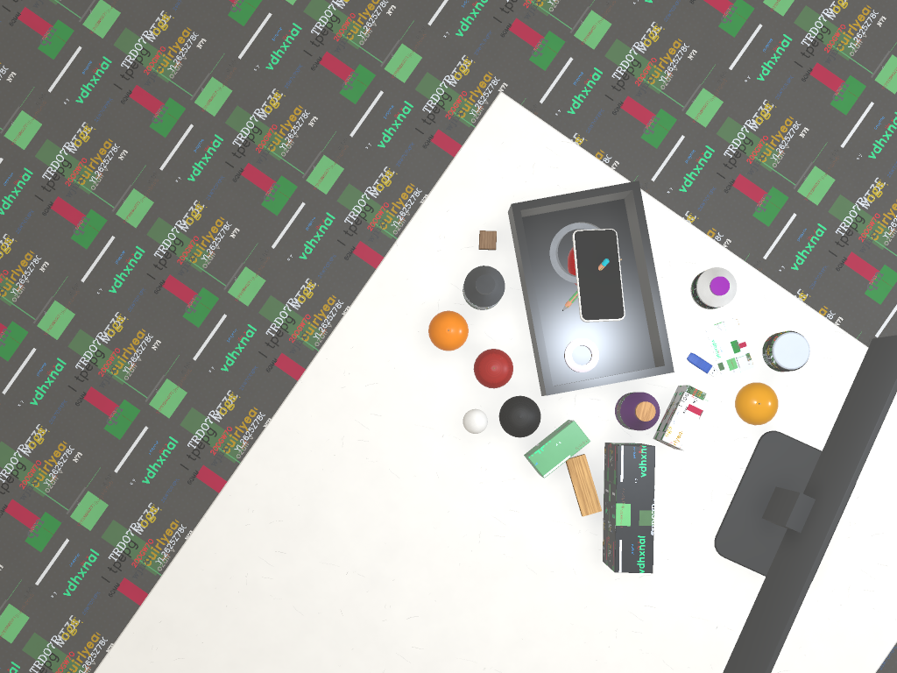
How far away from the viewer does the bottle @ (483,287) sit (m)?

3.90 m

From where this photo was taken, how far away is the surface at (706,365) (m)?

4.10 m

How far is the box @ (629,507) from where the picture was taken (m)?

3.83 m

